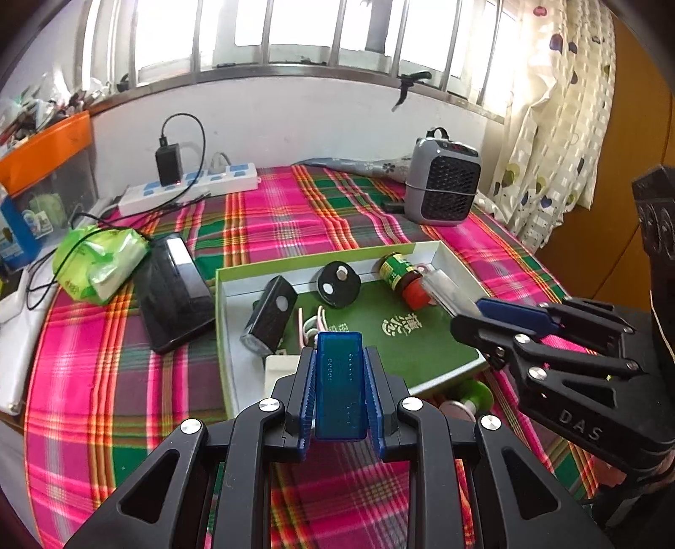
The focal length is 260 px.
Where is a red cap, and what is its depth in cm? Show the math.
Pixel: (416, 296)
Endpoints: (409, 283), (422, 308)
Size in pixels = sqrt((422 - 409)**2 + (308 - 283)**2) = 28 px
Actual size ~ 2.6 cm
Depth = focal length * actual size / size in pixels = 260 * 2.6 / 28 = 24.1 cm
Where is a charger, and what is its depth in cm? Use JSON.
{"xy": [169, 166], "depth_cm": 32.1}
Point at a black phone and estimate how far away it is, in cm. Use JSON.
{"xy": [176, 302], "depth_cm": 20.7}
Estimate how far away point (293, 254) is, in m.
0.283
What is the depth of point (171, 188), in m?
0.335
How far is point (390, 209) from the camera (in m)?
0.385
